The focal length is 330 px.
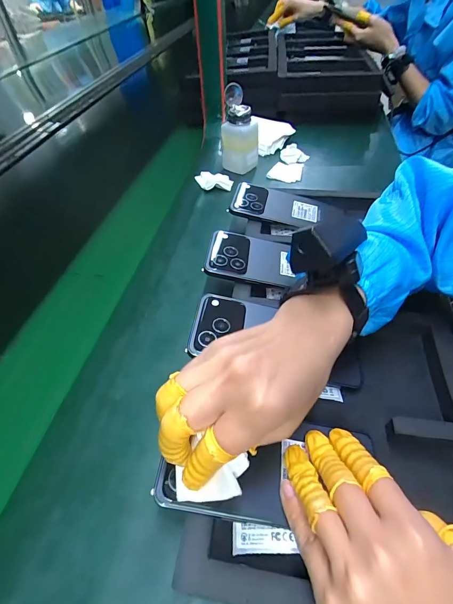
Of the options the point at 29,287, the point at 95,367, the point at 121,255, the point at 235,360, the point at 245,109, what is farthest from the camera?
the point at 29,287

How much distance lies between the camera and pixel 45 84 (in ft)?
5.55

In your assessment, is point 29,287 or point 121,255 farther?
point 29,287

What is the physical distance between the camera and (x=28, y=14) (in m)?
1.84

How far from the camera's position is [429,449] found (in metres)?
0.27

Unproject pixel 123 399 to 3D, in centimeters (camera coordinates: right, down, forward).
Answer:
(-10.0, 9.5, 32.1)

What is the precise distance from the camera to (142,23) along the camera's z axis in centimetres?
198.8

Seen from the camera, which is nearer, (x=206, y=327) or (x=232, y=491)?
(x=232, y=491)

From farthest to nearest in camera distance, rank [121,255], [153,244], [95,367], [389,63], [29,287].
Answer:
[29,287]
[389,63]
[121,255]
[153,244]
[95,367]

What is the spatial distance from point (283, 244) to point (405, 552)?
1.047ft

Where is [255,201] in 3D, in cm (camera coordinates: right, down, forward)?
(4.0, -14.1, 46.3)

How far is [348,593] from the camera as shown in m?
0.17

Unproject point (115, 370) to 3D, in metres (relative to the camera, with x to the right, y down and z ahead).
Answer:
(-0.116, 0.071, 0.344)

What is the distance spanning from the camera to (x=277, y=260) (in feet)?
1.30

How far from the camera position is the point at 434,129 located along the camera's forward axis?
0.81m

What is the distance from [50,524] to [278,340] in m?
0.23

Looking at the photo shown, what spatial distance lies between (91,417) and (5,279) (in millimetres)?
1066

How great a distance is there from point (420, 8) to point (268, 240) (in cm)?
74.0

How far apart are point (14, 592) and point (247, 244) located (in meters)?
0.36

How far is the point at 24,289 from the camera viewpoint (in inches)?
46.66

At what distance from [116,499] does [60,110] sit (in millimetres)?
969

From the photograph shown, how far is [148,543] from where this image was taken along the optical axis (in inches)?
9.54

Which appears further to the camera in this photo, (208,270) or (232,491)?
(208,270)
